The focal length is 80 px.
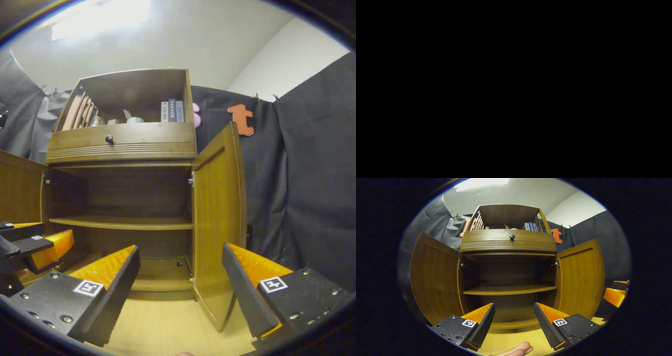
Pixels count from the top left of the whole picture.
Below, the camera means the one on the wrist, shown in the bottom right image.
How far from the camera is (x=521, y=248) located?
36.2cm

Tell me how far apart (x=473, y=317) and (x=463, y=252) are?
35.0 centimetres

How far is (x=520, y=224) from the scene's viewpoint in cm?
74.2

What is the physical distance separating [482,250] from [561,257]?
0.397 meters

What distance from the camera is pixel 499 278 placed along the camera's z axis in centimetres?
68.3

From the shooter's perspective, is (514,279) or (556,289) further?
(514,279)

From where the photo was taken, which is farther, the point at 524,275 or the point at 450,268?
the point at 524,275

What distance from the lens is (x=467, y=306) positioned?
336mm

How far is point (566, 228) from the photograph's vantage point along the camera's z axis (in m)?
0.952

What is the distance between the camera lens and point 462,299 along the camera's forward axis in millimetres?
295

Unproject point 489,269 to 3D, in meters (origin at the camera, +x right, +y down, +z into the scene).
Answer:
(-0.217, 0.017, 0.673)

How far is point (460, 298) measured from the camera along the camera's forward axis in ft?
0.923

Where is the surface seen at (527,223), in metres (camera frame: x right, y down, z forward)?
(0.121, -0.462, 0.614)

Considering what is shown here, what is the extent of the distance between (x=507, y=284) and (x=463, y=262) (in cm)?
44.3

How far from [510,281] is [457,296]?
19.21 inches

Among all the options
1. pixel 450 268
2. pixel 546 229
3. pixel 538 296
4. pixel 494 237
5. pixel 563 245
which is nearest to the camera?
pixel 450 268

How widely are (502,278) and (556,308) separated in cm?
51.0

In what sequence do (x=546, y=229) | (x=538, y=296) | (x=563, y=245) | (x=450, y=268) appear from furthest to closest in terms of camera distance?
(x=563, y=245) > (x=538, y=296) > (x=546, y=229) > (x=450, y=268)

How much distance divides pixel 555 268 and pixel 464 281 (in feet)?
1.685

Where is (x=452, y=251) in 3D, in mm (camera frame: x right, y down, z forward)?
(-257, -79, 249)

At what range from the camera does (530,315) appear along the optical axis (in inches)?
19.89

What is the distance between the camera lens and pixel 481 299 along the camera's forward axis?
2.056ft
